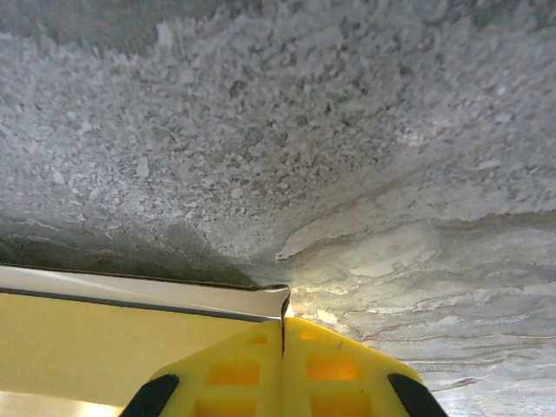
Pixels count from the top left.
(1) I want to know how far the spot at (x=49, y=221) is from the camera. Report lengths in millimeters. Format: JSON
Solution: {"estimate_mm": 91}
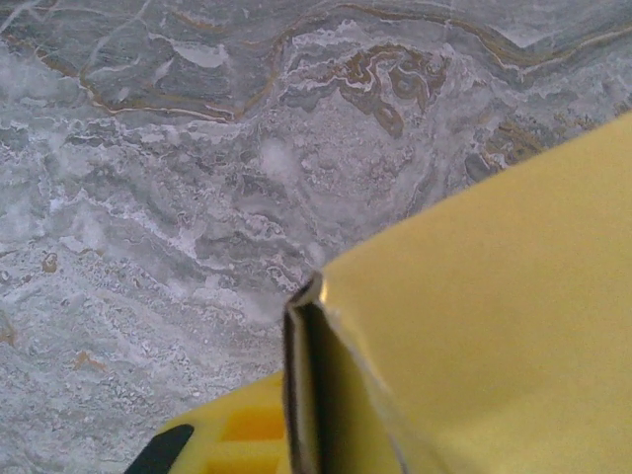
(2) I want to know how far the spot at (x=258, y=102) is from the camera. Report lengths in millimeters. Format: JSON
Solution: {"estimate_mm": 187}
